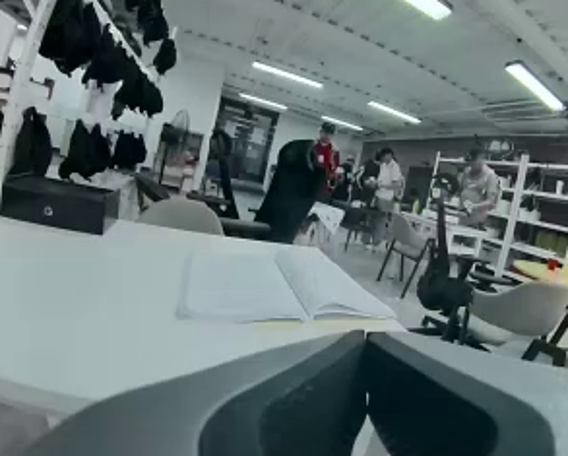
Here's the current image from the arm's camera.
Which of point (421,142) and point (547,68) is at the greater distance from the camera?
point (421,142)
Point to an open book.
(272,286)
For my depth test, please say which of point (425,229) and point (159,224) is the farther object.
point (425,229)
